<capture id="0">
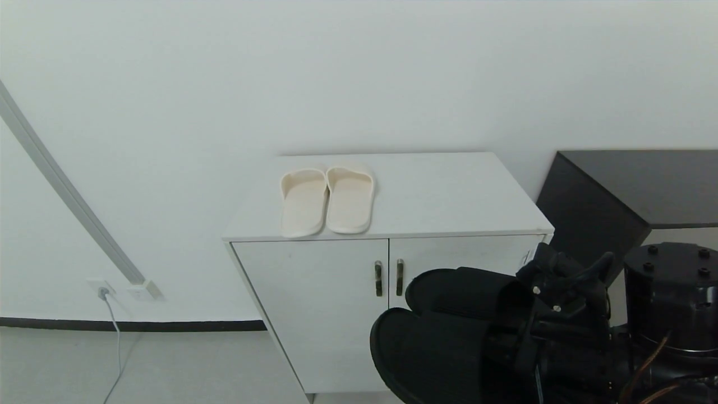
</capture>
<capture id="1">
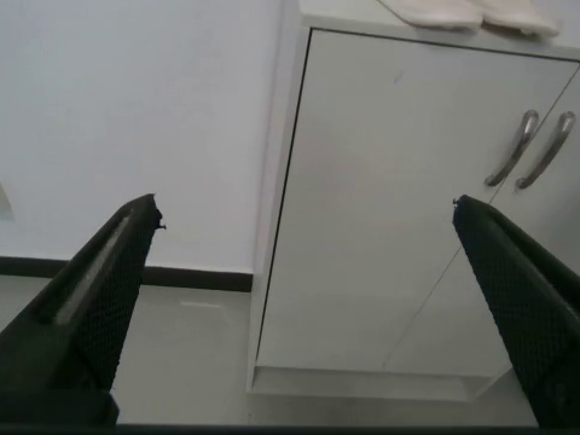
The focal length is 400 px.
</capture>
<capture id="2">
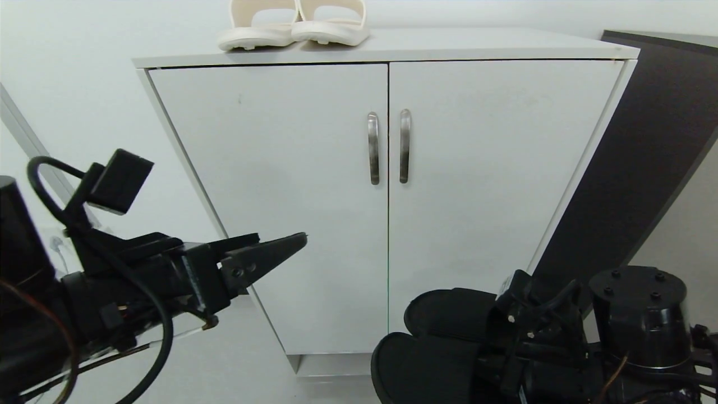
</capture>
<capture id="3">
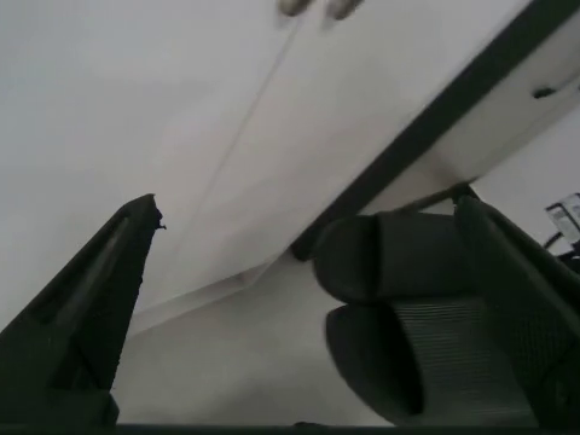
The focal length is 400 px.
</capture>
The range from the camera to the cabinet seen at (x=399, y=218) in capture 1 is 0.54 meters.
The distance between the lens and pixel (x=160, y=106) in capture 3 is 0.27 meters.
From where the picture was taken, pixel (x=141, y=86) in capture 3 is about 0.25 meters away.
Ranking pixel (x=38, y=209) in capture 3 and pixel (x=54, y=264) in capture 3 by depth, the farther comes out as pixel (x=54, y=264) in capture 3.
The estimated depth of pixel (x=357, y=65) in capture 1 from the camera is 0.39 meters.
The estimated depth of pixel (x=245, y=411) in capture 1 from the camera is 0.92 meters.
